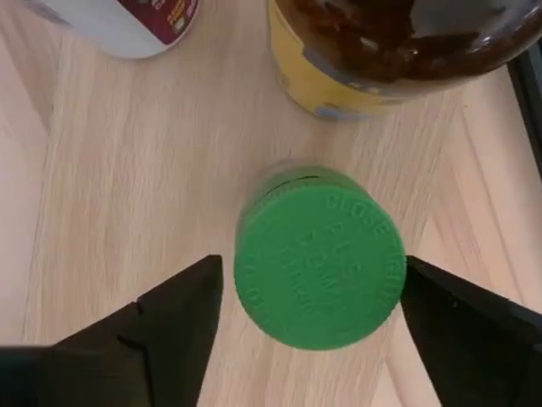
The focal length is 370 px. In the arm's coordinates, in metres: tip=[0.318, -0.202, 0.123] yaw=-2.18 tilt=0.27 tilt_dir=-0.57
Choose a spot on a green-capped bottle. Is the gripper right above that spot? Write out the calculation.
Green-capped bottle: at (318, 271)
Spot straight below the gripper: (315, 268)
Offset right in the picture: about -0.001 m
Offset up in the picture: about 0.004 m
Picture right, in the arm's axes = (cos(yaw), sin(yaw)) = (cos(-2.18), sin(-2.18)) = (-0.572, -0.820)
Picture up, in the arm's axes = (-sin(yaw), cos(yaw)) = (0.820, -0.572)
Move = offset right * picture right + offset up * picture up = -0.001 * (-0.572, -0.820) + 0.004 * (0.820, -0.572) = (0.004, -0.001) m
Goal = tip + move = (0.318, -0.202) + (0.004, -0.001) = (0.322, -0.203) m
Length of the move = sqrt(0.004^2 + (-0.001)^2) = 0.004 m
Lined up (within 0.02 m)? 0.004 < 0.02, so yes
